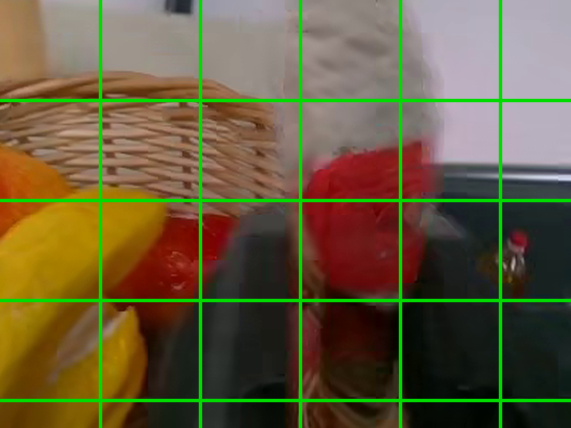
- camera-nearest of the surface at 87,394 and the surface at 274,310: surface at 274,310
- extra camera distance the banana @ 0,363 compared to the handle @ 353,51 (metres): 0.070
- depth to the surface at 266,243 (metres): 0.071
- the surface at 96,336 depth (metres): 0.182
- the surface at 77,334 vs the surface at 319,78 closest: surface at 319,78
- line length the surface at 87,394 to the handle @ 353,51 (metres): 0.149
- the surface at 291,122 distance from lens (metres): 0.071
